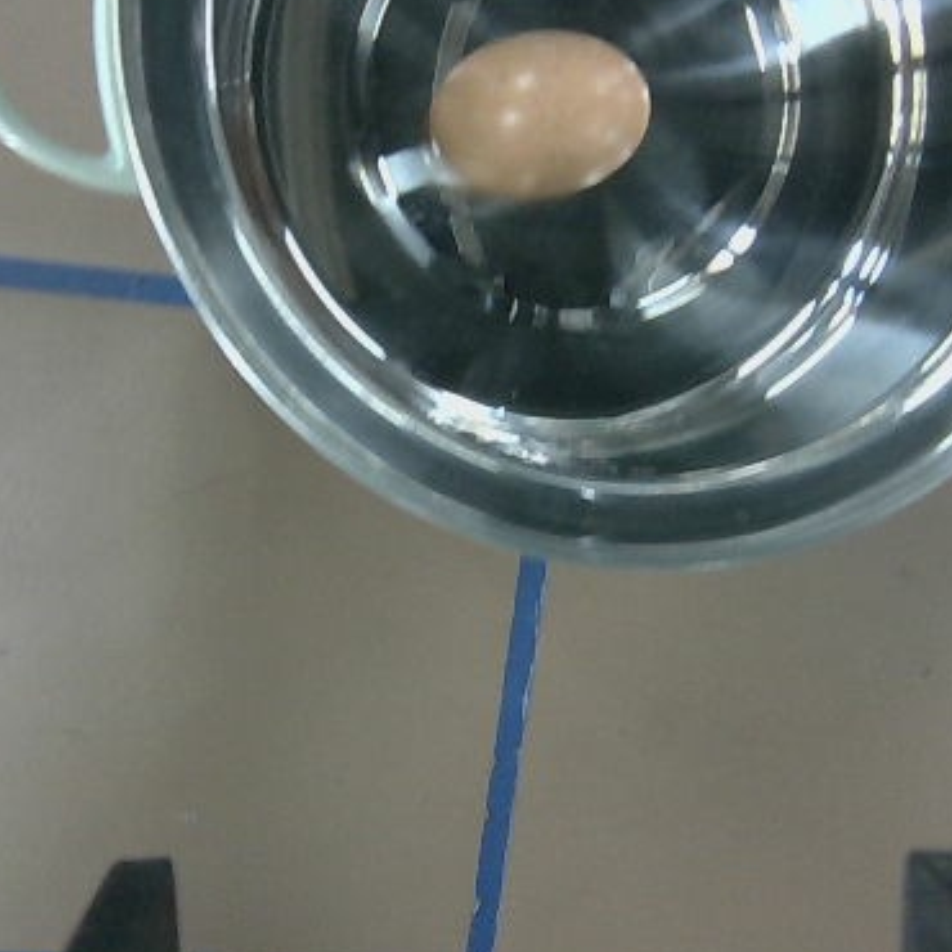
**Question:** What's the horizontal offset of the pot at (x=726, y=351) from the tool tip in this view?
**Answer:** right by 7.0 centimeters

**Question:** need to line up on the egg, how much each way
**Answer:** right by 1.4 centimeters, up by 13.0 centimeters

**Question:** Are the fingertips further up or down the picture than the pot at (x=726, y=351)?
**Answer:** down

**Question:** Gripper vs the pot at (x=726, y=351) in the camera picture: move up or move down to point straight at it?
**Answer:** up

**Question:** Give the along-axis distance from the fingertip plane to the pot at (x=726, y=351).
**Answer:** 18.7 centimeters

